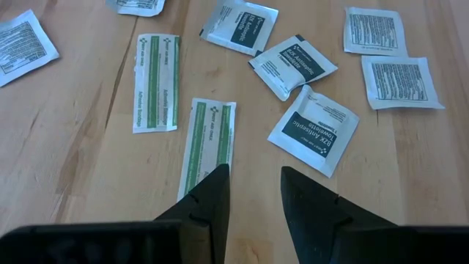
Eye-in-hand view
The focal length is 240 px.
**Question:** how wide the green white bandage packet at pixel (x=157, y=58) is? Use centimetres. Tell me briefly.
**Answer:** About 3.4 centimetres.

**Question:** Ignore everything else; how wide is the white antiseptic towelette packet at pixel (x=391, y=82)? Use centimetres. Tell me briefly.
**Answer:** roughly 5.7 centimetres

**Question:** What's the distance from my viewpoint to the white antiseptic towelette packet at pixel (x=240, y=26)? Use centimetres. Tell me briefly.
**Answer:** It's about 21.0 centimetres away.

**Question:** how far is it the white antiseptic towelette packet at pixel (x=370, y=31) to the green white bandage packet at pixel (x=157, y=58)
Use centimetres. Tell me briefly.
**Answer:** Around 18.9 centimetres.

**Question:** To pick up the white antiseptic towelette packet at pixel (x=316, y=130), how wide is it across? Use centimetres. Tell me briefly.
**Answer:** Just about 5.0 centimetres.

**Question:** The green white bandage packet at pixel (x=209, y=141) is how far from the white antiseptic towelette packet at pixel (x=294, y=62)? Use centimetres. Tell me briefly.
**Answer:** The distance is about 9.7 centimetres.

